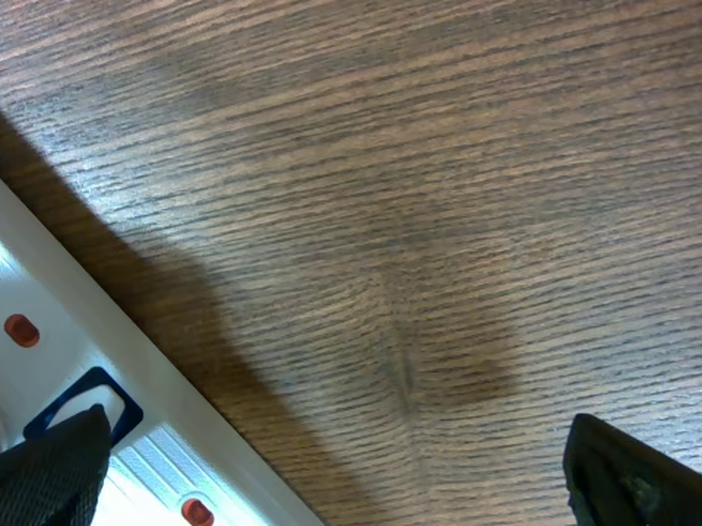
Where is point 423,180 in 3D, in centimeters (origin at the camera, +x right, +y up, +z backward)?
(1.6, 1.9, -10.8)

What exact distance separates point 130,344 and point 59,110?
5.9 centimetres

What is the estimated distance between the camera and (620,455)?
0.257 feet

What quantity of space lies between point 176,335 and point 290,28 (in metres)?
0.078

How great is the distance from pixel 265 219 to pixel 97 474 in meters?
0.063

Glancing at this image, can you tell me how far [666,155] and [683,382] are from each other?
52mm

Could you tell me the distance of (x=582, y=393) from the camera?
0.371 feet

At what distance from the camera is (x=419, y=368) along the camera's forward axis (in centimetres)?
11.5

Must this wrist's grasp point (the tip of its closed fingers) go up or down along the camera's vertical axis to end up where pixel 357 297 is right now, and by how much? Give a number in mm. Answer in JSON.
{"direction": "up", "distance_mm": 26}

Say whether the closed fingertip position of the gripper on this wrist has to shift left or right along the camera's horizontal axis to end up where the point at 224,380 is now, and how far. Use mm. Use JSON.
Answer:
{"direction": "left", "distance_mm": 29}

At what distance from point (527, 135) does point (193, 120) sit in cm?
7.6

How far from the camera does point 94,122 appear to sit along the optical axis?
11.1 centimetres

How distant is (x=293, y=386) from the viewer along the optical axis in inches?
4.62

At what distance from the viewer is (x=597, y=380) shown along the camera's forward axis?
0.112m

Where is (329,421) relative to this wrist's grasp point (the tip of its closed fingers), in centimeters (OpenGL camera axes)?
(-0.2, -0.5, -2.3)

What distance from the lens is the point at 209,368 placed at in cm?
11.8

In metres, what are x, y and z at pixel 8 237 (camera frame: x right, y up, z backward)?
(-0.073, 0.005, -0.099)

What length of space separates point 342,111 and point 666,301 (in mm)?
85

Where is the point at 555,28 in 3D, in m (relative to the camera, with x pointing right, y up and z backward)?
(0.044, 0.050, -0.102)

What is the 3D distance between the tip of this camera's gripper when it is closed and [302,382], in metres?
0.024

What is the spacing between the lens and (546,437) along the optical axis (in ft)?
0.378

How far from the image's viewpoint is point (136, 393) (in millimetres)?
100
